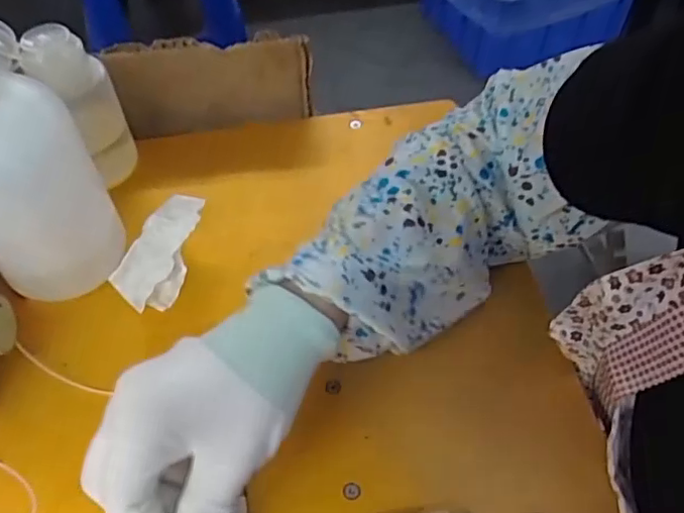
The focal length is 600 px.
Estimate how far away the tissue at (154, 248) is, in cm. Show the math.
Edge pixels: (200, 198), (131, 307)
True span ≈ 8.5 cm
Apparent span = √((200 - 131)² + (307 - 198)²) = 129 px
Distance from the camera = focal length × true span / apparent span = 600 × 8.5 / 129 = 39.5 cm
